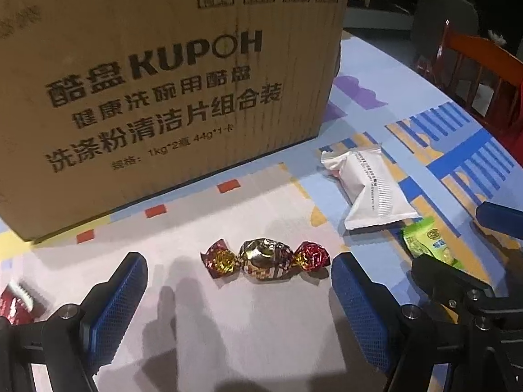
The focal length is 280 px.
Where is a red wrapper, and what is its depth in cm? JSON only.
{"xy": [311, 257], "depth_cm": 13.4}
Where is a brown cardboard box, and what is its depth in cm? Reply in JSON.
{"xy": [116, 67], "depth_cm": 10.2}
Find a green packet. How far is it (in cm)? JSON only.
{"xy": [421, 236], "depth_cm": 14.3}
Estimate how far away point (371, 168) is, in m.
0.153
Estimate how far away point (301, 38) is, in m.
0.134
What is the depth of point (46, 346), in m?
0.053
